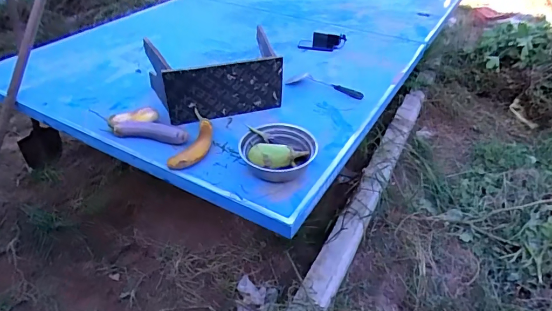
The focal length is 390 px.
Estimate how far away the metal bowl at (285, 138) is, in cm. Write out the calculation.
Opposite edges: (238, 152), (317, 152)
Real size ~ 23.2 cm
Size in the image = 317 - 238 = 79 px
Distance = focal length * real size / size in the image = 390 * 23.2 / 79 = 114.5 cm
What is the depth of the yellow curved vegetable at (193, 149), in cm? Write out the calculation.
Opposite edges: (197, 109), (168, 167)
Real size ~ 20.1 cm
Size in the image = sqrt((197 - 168)**2 + (167 - 109)**2) = 65 px
Distance = focal length * real size / size in the image = 390 * 20.1 / 65 = 120.6 cm
